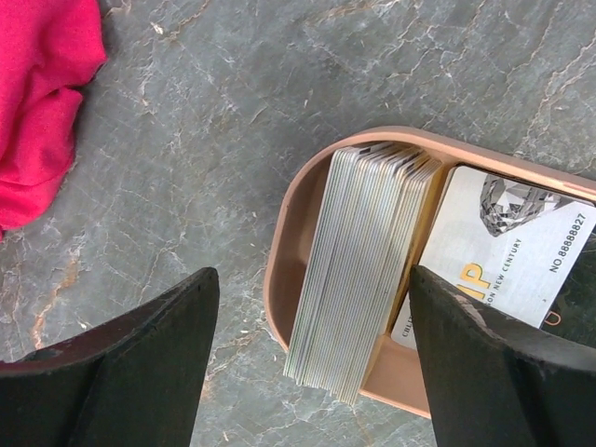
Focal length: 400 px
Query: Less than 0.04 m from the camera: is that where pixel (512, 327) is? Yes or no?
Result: No
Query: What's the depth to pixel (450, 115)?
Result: 15.8 cm
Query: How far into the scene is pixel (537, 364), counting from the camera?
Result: 6.0 cm
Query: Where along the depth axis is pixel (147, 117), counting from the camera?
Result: 19.4 cm
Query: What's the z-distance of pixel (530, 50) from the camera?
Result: 14.4 cm
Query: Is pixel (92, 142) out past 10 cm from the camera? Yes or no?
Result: Yes
